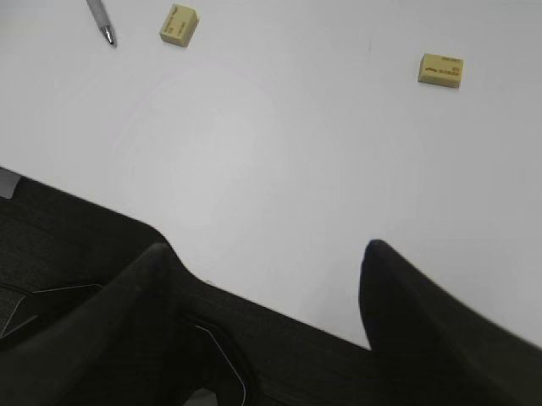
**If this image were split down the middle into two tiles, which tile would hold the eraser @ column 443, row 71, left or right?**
Right

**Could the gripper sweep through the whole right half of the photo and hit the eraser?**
Yes

